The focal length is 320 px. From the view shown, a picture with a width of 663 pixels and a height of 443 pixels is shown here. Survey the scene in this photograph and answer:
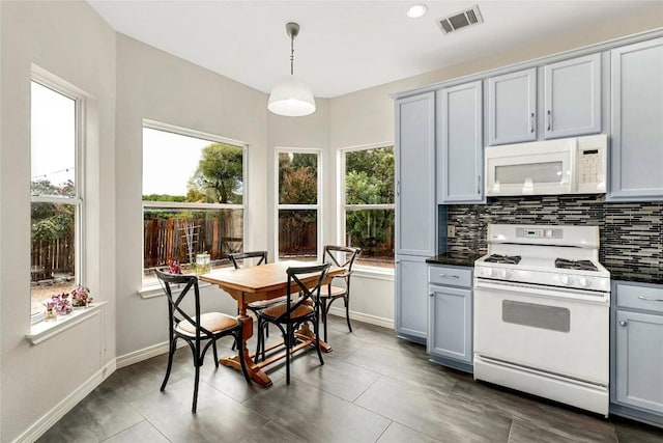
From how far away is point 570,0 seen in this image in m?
2.33

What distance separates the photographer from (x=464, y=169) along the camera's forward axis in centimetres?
295

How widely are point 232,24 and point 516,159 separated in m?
2.55

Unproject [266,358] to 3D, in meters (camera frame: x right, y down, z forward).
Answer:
(-0.59, 1.24, 2.95)

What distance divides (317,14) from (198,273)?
260cm

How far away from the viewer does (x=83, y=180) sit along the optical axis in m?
2.53

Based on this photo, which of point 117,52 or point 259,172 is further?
point 259,172

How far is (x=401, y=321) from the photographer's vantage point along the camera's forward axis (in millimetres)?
3340

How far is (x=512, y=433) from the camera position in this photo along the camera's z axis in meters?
1.97

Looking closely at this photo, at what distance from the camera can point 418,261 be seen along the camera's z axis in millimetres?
3221

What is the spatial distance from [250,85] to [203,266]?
85.5 inches

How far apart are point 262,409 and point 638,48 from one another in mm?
3558

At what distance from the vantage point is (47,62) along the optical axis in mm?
2057

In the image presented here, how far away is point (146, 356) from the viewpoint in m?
2.96

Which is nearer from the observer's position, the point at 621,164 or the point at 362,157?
the point at 621,164

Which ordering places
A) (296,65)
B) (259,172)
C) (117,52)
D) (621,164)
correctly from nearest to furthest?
(621,164)
(117,52)
(296,65)
(259,172)

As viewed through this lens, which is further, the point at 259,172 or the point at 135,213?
the point at 259,172

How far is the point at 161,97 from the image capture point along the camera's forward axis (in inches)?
121

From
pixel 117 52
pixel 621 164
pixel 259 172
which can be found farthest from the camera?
pixel 259 172

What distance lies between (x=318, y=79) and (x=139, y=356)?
3.33 metres

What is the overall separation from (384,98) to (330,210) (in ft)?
5.05

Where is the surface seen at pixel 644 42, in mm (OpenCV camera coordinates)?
(2129, -1218, 2207)

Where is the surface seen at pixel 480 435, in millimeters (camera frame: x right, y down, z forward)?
(891, 1279, 1946)
